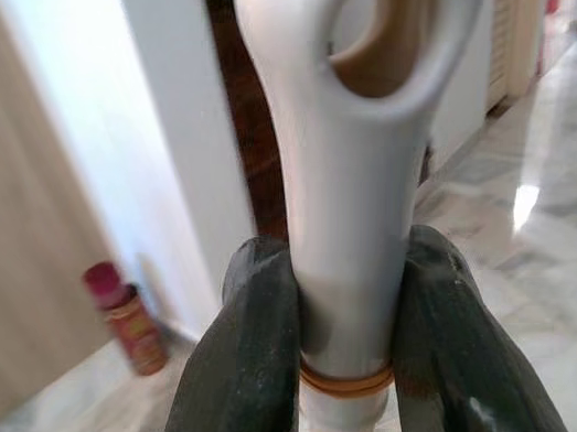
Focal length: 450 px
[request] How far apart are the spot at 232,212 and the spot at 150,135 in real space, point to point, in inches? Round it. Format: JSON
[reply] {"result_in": 8}
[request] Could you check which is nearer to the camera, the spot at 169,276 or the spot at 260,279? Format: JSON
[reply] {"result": "spot at 260,279"}
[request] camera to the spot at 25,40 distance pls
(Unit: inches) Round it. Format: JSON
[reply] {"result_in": 36}
